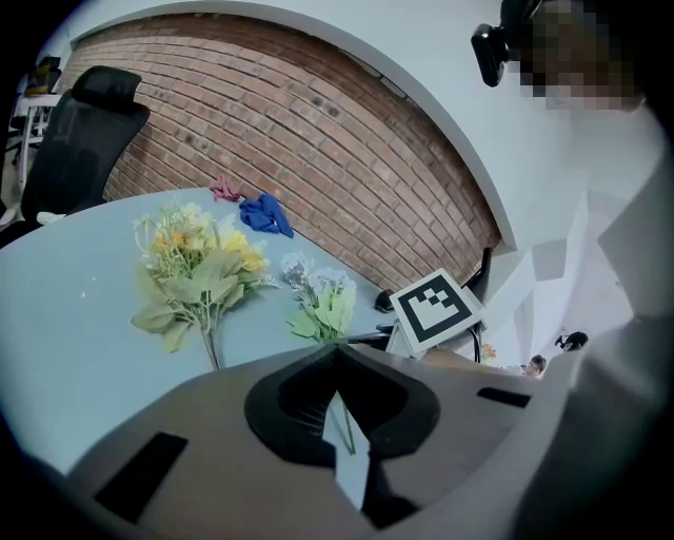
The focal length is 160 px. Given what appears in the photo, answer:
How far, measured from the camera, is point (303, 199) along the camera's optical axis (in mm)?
555

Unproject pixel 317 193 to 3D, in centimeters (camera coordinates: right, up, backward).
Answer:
(-6.4, 27.0, -54.9)

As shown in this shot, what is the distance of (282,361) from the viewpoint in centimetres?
8.0

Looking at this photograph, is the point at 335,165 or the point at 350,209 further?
the point at 350,209

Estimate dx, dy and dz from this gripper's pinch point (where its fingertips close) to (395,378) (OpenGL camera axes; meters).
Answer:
(0.019, 0.003, 0.050)

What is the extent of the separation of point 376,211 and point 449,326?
560mm

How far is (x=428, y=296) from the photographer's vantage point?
0.133 m

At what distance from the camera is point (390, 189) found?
1.835ft

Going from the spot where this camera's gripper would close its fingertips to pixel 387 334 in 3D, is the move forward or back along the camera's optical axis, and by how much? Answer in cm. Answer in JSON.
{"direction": "forward", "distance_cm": 4.1}

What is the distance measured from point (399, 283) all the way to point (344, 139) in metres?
0.664

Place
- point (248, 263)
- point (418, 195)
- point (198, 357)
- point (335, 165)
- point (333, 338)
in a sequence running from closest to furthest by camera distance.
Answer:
point (198, 357)
point (248, 263)
point (333, 338)
point (335, 165)
point (418, 195)

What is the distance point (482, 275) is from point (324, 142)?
33.23 inches

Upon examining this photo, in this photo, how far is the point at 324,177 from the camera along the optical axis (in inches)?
20.74

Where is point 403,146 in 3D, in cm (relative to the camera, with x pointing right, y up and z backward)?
(26.0, 45.8, -48.7)

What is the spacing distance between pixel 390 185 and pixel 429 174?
18.3 cm

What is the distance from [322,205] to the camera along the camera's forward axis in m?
0.570

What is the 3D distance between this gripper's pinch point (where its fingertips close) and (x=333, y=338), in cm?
12.8

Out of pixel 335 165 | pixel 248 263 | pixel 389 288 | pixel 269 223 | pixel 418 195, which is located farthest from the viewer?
pixel 389 288

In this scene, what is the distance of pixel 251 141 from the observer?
44.2cm

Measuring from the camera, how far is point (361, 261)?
0.682 m

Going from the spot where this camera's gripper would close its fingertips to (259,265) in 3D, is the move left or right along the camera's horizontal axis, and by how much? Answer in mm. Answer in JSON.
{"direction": "left", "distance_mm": 108}

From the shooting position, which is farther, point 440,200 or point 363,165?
point 440,200

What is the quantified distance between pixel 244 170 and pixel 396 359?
0.680 meters

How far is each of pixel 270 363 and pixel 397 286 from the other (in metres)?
0.767

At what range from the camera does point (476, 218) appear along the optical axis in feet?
2.060

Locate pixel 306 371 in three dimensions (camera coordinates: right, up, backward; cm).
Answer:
(-1.5, -5.7, -7.6)

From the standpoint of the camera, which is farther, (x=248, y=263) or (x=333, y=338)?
(x=333, y=338)
